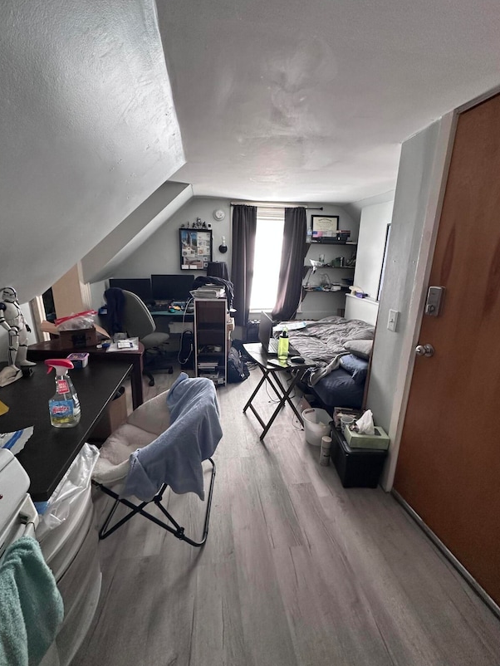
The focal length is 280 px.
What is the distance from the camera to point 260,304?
4.55 metres

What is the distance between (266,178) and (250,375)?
2.20 metres

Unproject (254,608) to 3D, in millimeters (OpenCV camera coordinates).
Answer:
(18, 1164, 1193)

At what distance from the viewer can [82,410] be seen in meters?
1.22

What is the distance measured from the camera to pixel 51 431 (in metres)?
1.08

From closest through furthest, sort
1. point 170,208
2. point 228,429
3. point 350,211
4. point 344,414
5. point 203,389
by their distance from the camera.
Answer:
point 203,389 → point 344,414 → point 228,429 → point 170,208 → point 350,211

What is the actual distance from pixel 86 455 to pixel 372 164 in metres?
2.71

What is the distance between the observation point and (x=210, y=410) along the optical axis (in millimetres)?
1187

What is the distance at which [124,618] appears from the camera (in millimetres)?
1137

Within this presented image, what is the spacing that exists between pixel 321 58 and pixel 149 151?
100 centimetres

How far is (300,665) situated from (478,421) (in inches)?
47.0

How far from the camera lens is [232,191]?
3427 mm

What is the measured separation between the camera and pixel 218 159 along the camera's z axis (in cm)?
217

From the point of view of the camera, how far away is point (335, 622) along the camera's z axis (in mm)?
1159

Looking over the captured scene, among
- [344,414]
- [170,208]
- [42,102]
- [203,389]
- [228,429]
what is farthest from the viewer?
[170,208]

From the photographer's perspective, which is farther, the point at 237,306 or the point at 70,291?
the point at 237,306

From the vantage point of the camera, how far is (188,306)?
3.45m

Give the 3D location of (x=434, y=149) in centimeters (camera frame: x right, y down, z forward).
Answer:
(95, -94, 146)

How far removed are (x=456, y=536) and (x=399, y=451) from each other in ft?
1.47

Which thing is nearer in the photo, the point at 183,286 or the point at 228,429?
the point at 228,429

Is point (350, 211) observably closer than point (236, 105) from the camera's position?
No

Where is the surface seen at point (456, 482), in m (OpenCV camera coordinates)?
(0.99, 0.72, 1.37)

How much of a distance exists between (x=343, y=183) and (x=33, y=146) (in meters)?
2.77
